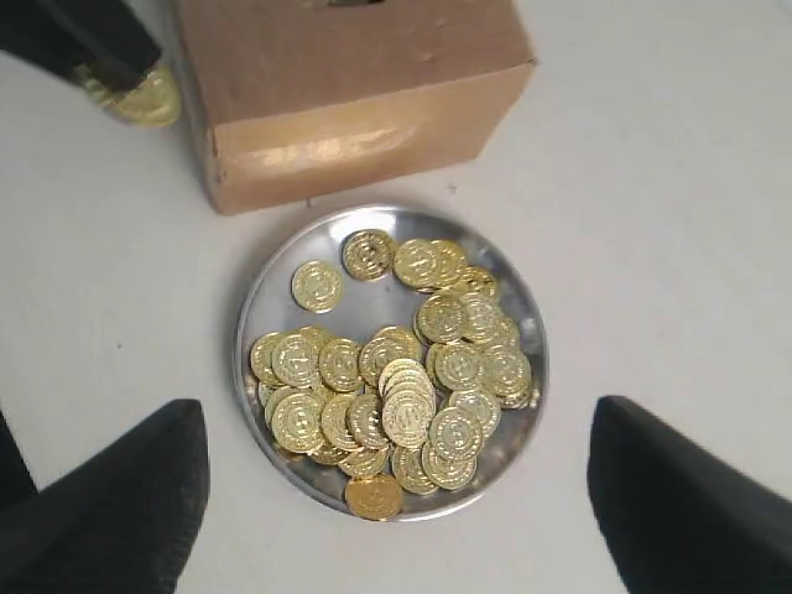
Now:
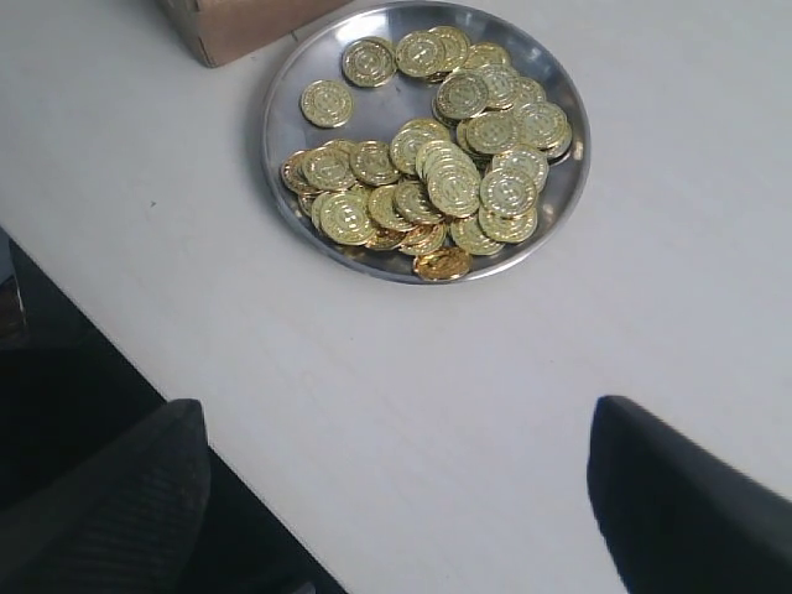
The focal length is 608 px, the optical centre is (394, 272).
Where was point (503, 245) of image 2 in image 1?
[437, 488]
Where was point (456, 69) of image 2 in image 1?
[446, 288]
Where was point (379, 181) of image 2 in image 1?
[340, 386]
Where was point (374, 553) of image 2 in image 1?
out of view
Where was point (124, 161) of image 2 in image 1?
[105, 292]
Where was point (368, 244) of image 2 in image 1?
[310, 454]
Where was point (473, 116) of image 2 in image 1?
[447, 343]
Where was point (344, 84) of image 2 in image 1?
[339, 271]
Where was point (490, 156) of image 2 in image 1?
[450, 391]
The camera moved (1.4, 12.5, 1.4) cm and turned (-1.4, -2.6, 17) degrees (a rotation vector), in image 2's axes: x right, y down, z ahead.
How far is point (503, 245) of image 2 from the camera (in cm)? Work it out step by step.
In image 1: (437, 488)
Lens distortion: small
With the camera's turn undone = (437, 488) rotated by (1.4, 2.6, -17) degrees = (523, 447)
Shift in y = 447 - 245 = 202 px
Pixels from centre = 447 - 272 = 175 px
Depth = (focal length * move down - pixels from centre * move ahead) / shift = (608 * 12.5 - 175 * 1.4) / 202 = (7600 - 245) / 202 = 7355 / 202 = 36.4 cm
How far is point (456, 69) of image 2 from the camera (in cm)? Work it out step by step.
In image 1: (446, 288)
Lens distortion: small
With the camera's turn undone = (446, 288) rotated by (1.4, 2.6, -17) degrees = (474, 253)
Shift in y = 253 - 69 = 184 px
Pixels from centre = 253 - 272 = -19 px
Depth = (focal length * move down - pixels from centre * move ahead) / shift = (608 * 12.5 - (-19) * 1.4) / 184 = (7600 - (-26.6)) / 184 = 7626.6 / 184 = 41.4 cm
